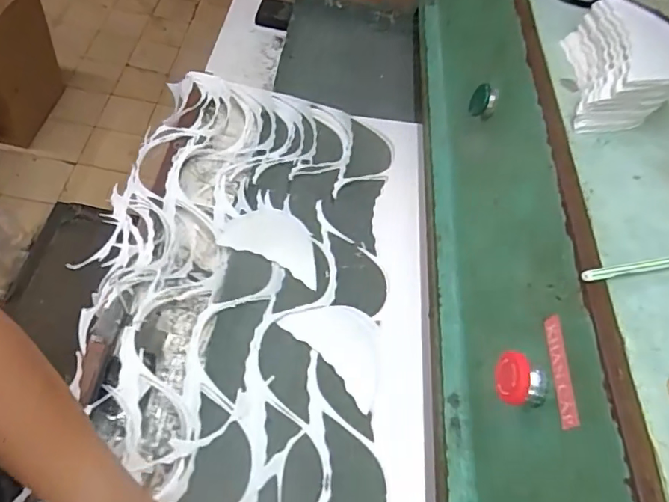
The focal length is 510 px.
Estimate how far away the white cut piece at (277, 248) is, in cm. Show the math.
Endpoints: (221, 226), (316, 273)
True size ≈ 14.2 cm
Apparent size = √((316 - 221)² + (273 - 226)²) = 106 px
Distance from the camera = focal length · true size / apparent size = 510 · 14.2 / 106 = 68.3 cm
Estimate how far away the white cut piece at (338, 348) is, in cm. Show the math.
Endpoints: (285, 315), (373, 408)
True size ≈ 15.3 cm
Apparent size = √((373 - 285)² + (408 - 315)²) = 128 px
Distance from the camera = focal length · true size / apparent size = 510 · 15.3 / 128 = 61.0 cm
